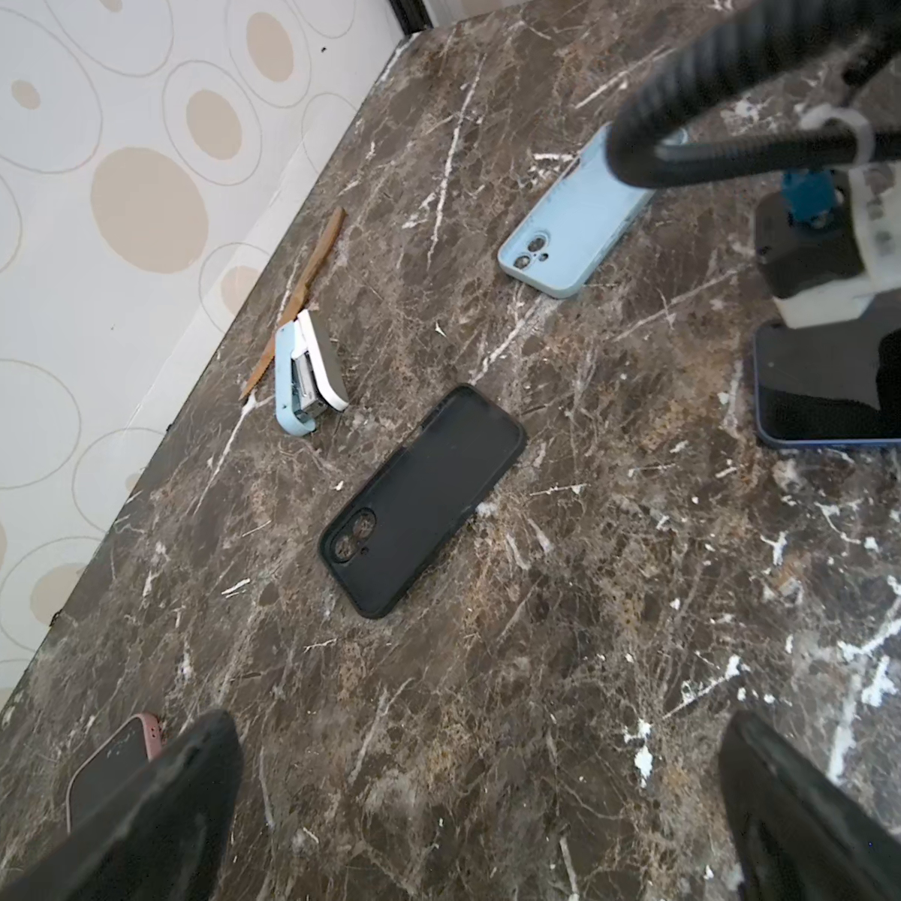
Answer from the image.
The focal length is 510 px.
> Is the marble or the black phone case seen at (438, 477) the nearer one?
the marble
> length the black phone case seen at (438, 477) please
0.149 metres
> How far does the pink-cased phone lie from the point of view of this shot?
0.348 metres
> need distance the marble seen at (483, 739) to the light blue case seen at (578, 220)
0.328 metres
